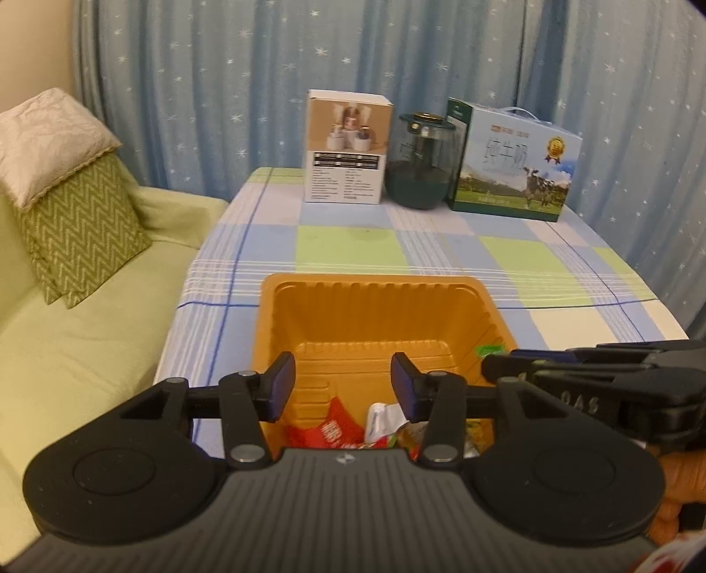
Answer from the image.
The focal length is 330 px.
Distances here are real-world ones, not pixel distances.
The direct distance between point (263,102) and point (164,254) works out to 56.7 cm.
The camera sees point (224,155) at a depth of 96.2 cm.
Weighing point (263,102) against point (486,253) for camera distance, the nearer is point (486,253).
